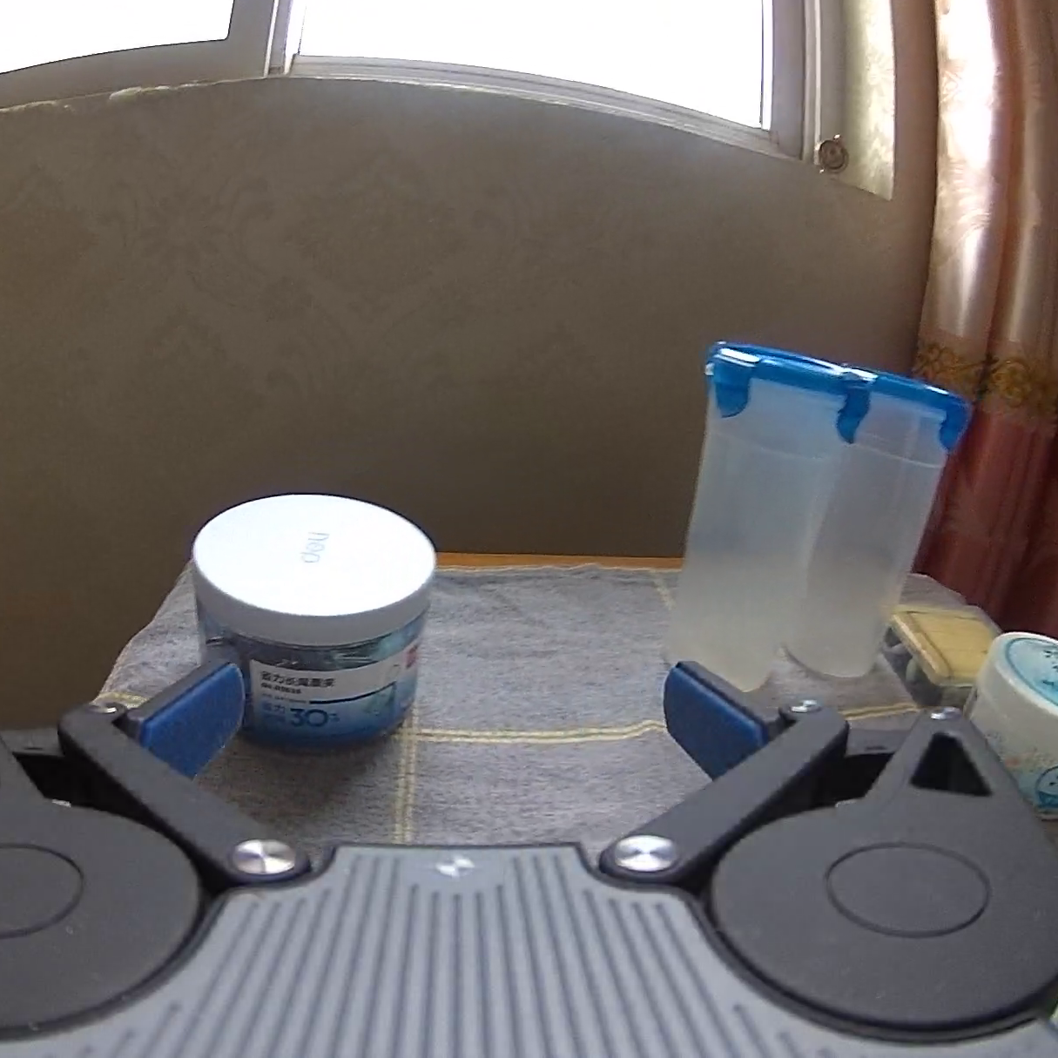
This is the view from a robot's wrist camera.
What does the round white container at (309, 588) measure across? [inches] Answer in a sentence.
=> Measured across, the round white container at (309, 588) comes to 3.4 in.
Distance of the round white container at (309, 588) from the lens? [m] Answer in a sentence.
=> In this image, the depth of the round white container at (309, 588) is roughly 0.234 m.
